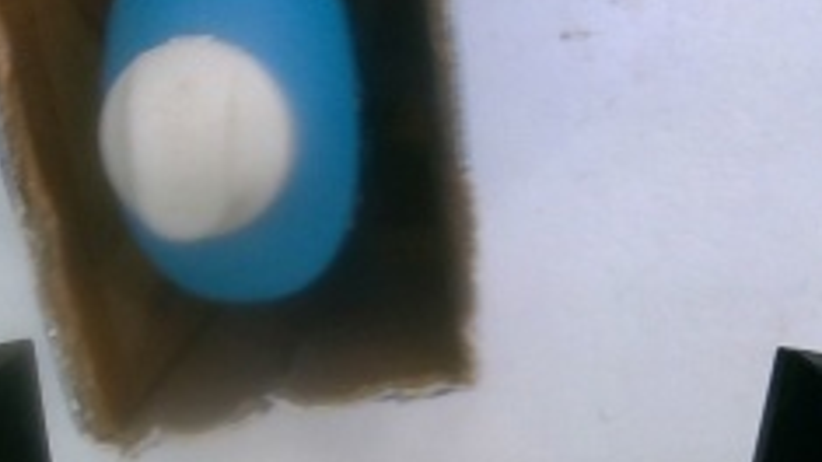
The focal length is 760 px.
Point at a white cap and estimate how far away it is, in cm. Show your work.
Pixel: (194, 113)
Opposite edges: (152, 49), (241, 227)
Apparent span = sqrt((241 - 152)**2 + (227 - 49)**2) = 199 px
Real span ~ 3.2 cm
Depth = focal length * real span / apparent span = 760 * 3.2 / 199 = 12.2 cm
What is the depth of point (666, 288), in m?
0.32
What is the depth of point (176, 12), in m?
0.14
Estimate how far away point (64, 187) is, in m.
0.18
